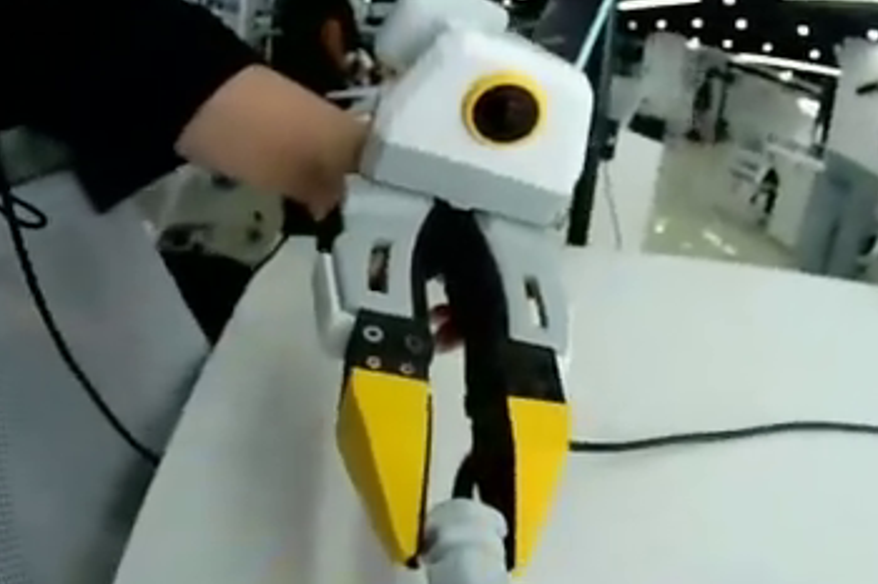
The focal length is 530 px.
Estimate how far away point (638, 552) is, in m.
0.242
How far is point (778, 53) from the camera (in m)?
4.106
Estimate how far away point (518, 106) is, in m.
0.163
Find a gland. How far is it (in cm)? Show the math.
Pixel: (462, 552)
Edges: (425, 569), (505, 557)
Span in the image = √((505 - 425)² + (569 - 557)²) = 81 px
Physical span ≈ 1.9 cm
Distance = focal length · physical span / span in the image = 530 · 1.9 / 81 = 12.4 cm
